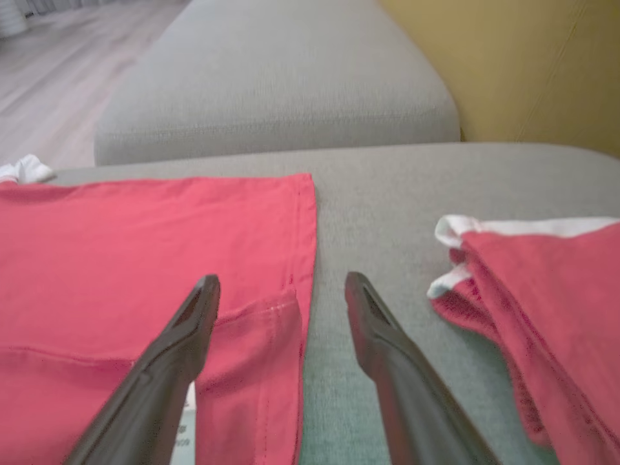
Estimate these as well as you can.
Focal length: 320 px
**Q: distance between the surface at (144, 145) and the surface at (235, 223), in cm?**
29.9 centimetres

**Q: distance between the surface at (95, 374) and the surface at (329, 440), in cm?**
11.6 centimetres

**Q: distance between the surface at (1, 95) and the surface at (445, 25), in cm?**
202.0 centimetres

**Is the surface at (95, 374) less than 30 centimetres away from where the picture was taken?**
yes

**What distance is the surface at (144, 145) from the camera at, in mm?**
436 millimetres

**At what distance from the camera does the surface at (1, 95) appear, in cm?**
146.0 centimetres

